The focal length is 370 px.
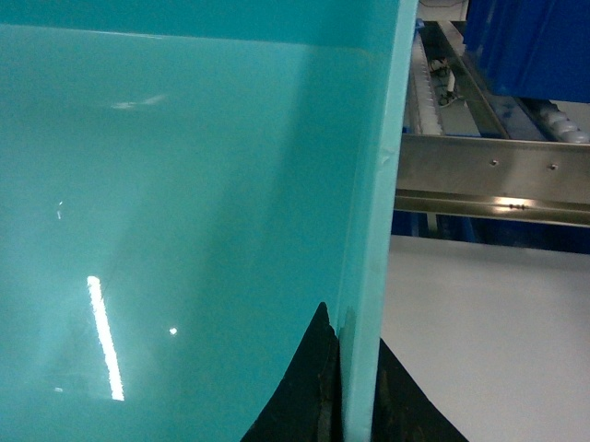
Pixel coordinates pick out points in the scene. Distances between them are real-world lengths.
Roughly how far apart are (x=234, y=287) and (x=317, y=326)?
90mm

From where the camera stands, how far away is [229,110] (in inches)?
7.34

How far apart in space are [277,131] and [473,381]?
14.38 inches

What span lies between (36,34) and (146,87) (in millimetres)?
72

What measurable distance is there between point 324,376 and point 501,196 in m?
0.43

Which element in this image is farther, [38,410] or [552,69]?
[552,69]

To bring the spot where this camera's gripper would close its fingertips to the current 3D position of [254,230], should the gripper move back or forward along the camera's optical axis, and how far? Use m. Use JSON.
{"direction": "forward", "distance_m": 0.071}

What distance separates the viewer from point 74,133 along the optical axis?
0.623ft

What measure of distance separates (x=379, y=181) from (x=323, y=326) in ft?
0.12

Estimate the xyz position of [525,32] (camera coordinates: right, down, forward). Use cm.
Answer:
(26.1, -22.9, 44.2)

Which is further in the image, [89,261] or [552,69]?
[552,69]

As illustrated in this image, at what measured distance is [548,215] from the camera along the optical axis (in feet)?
1.41

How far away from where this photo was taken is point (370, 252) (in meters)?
0.07

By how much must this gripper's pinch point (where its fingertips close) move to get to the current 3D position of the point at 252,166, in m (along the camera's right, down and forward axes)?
(-0.034, -0.052, 0.078)

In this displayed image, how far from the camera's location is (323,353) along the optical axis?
0.08 m

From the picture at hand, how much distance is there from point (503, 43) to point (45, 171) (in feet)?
1.68

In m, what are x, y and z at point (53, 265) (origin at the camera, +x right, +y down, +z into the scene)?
(-0.118, 0.019, 0.174)

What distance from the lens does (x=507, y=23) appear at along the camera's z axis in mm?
457

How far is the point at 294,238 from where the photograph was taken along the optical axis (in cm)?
17.0

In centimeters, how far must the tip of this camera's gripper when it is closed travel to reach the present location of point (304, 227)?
7.3

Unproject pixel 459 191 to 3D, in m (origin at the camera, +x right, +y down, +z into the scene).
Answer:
(0.182, -0.041, 0.436)

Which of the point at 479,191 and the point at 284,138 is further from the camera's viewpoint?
the point at 479,191

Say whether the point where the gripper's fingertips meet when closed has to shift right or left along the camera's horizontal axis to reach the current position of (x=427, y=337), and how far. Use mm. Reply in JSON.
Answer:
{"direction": "right", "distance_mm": 137}

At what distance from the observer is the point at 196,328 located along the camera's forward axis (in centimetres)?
16.2

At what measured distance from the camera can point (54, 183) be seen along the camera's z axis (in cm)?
18.5
